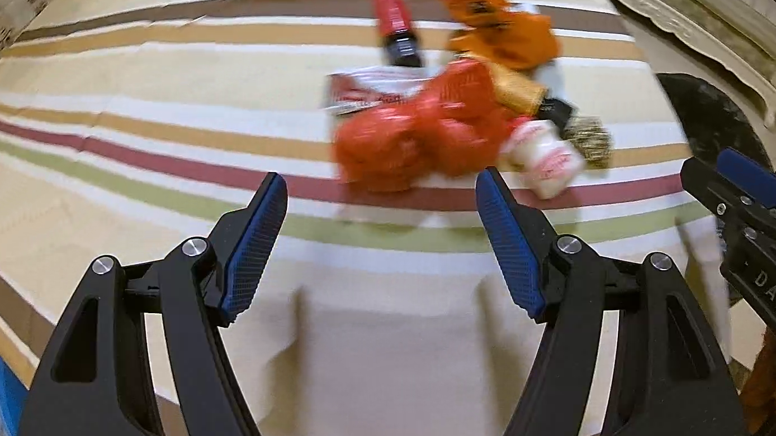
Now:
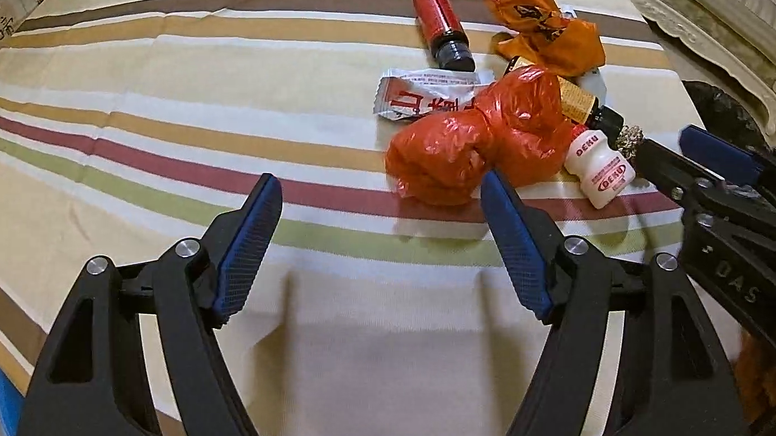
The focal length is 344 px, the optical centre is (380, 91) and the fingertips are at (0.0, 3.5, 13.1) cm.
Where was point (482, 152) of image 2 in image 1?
[418, 142]
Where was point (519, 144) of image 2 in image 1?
[449, 133]
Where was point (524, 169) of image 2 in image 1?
[457, 158]
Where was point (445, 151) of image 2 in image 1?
[375, 140]
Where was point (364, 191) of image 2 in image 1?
[313, 179]
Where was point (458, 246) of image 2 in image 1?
[395, 231]
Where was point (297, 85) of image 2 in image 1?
[261, 84]
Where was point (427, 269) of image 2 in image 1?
[367, 252]
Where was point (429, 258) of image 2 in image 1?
[369, 242]
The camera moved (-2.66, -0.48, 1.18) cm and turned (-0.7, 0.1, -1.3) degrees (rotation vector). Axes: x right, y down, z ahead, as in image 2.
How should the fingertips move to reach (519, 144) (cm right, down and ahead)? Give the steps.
Same point in image 1: (449, 133)
Lens distortion: too large to triangulate
Depth ≈ 12.6 cm
Right of the camera ≈ 5.5 cm
Down from the camera ≈ 2.1 cm
From the fingertips = (right, down, depth) − fingertips = (5.5, 2.1, 12.6) − (0.0, 3.5, 13.1) = (5.5, -1.4, -0.5) cm
Between the fingers? no
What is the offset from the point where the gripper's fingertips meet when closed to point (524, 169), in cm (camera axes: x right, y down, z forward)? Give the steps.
Same point in image 1: (457, 158)
Lens distortion: too large to triangulate
Depth ≈ 12.6 cm
Right of the camera ≈ 5.7 cm
Down from the camera ≈ 3.1 cm
From the fingertips = (right, down, depth) − fingertips = (5.7, 3.1, 12.6) − (0.0, 3.5, 13.1) = (5.7, -0.4, -0.5) cm
Between the fingers? no
